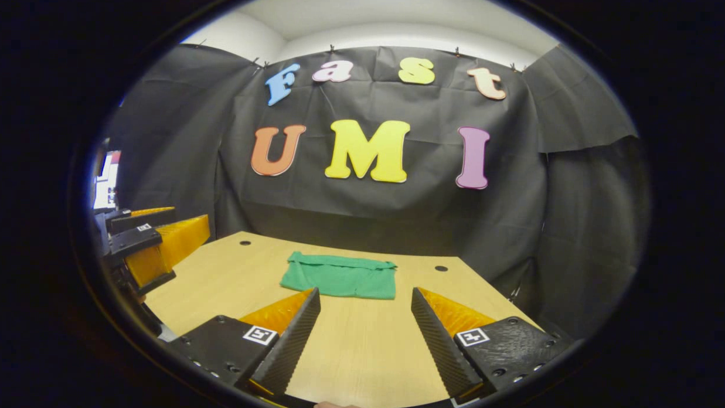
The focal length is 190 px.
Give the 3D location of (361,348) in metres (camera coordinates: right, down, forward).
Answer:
(-0.006, 0.323, 0.266)

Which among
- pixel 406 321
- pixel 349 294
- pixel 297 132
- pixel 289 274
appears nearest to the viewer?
pixel 406 321

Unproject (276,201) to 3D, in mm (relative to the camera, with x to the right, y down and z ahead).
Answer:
(-407, -16, 824)

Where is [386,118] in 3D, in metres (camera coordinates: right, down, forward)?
(0.104, -0.435, 0.761)

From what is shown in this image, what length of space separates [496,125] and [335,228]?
94.2 centimetres

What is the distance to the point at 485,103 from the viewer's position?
0.670 meters

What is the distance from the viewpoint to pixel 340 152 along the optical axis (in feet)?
2.582

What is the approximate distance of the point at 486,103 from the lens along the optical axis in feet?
2.196

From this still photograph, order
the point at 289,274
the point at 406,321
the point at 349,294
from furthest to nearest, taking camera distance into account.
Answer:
the point at 289,274, the point at 349,294, the point at 406,321

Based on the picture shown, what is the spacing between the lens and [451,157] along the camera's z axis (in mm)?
689

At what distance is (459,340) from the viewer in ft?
0.191

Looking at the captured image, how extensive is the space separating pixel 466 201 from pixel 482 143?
0.975 ft

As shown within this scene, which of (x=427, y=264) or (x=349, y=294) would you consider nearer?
(x=349, y=294)

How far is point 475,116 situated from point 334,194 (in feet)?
2.584

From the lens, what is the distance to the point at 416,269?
2.140ft

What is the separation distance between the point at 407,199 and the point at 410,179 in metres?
0.093

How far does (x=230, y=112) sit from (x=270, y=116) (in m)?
0.311

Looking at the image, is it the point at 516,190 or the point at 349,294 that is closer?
the point at 349,294

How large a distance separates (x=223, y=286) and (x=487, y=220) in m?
1.020

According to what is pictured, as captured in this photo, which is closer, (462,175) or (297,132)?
(462,175)

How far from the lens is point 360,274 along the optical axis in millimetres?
586

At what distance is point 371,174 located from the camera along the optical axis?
2.500 feet

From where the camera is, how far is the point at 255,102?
0.846 metres
